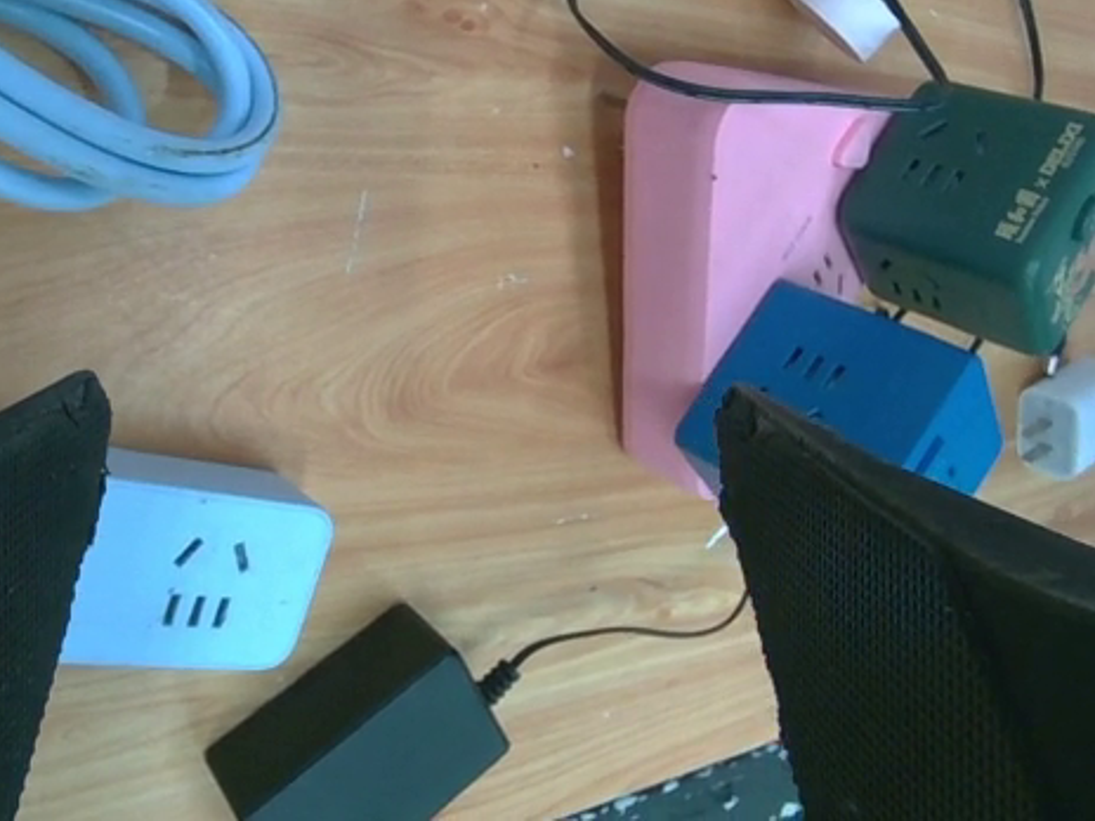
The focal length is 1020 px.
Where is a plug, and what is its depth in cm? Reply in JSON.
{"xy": [1077, 409], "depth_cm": 43.8}
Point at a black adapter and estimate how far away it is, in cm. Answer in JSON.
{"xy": [374, 739], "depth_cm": 27.0}
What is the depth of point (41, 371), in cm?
23.4
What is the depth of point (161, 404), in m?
0.25
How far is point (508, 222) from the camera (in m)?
0.29
